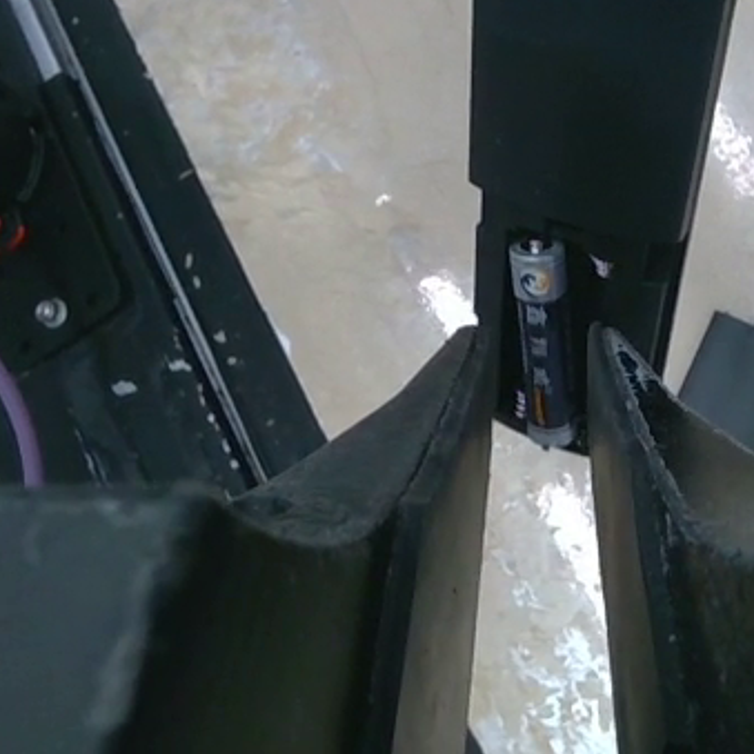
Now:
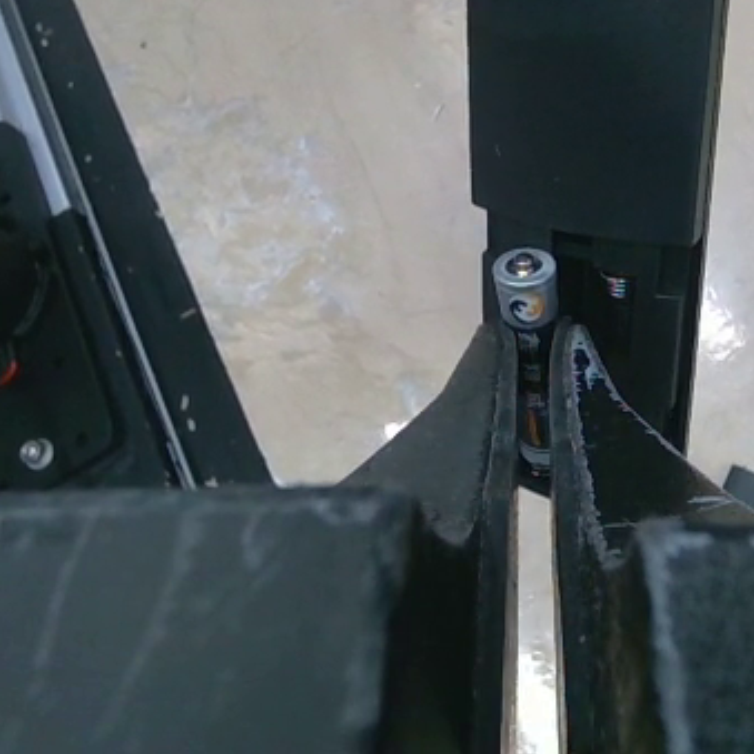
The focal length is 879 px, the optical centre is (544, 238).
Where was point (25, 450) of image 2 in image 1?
[40, 310]
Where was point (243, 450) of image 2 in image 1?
[246, 305]
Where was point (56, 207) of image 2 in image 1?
[47, 73]
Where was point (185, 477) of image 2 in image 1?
[194, 331]
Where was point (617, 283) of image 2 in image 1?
moved
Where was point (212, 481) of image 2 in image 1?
[218, 335]
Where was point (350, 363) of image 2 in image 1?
[342, 219]
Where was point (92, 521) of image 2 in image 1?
on the gripper
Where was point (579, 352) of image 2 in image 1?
on the gripper
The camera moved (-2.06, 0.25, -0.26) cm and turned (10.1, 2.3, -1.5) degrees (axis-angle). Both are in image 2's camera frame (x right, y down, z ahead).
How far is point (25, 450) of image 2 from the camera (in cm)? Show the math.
Same point in image 1: (40, 310)
Lens distortion: too large to triangulate
Depth by eye ≈ 37.8 cm
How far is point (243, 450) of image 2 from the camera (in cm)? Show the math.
Same point in image 1: (246, 305)
Lens distortion: small
With the camera's turn undone = (246, 305) rotated by (-10.1, -2.3, 1.5) degrees = (193, 458)
Disparity in x = 193 - 243 = -50 px
Pixels from centre = 193 - 544 = -351 px
Depth = (focal length · move right - pixels from centre · move ahead) / disparity = (879 · (-2.06) - (-351) · (-0.26)) / (-50) = (-1810.74 - 91.26) / (-50) = -1902 / (-50) = 38.0 cm
